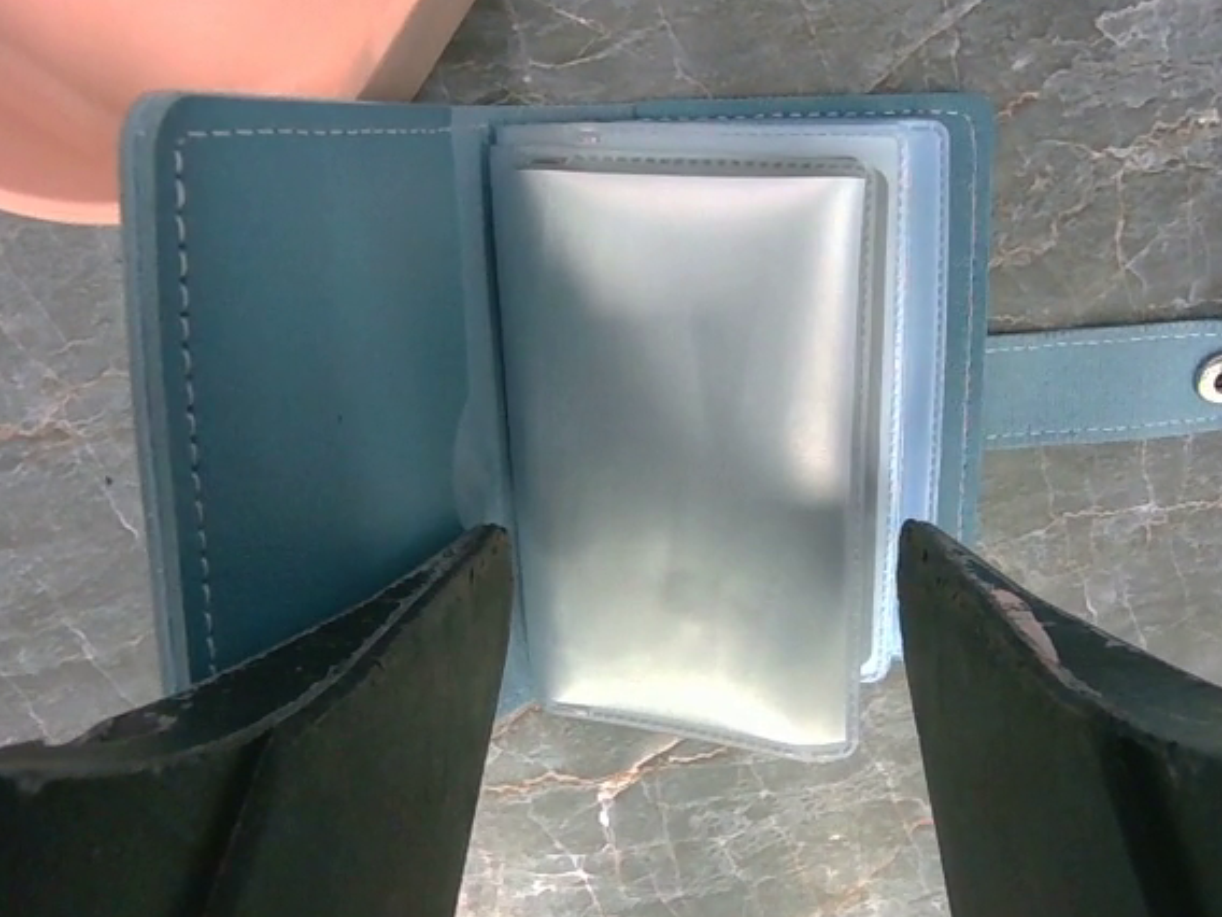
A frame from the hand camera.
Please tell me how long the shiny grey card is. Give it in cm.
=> 9.2 centimeters
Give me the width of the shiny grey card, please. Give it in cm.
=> 5.7 centimeters
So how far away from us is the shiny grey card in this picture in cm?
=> 13.3 centimeters
